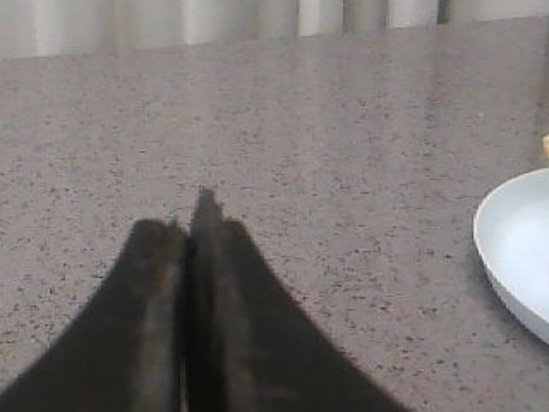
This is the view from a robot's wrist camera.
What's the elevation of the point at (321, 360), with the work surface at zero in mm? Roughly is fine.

It's 189 mm up.

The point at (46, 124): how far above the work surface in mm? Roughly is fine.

It's 0 mm up.

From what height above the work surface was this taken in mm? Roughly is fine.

The camera is at 243 mm.

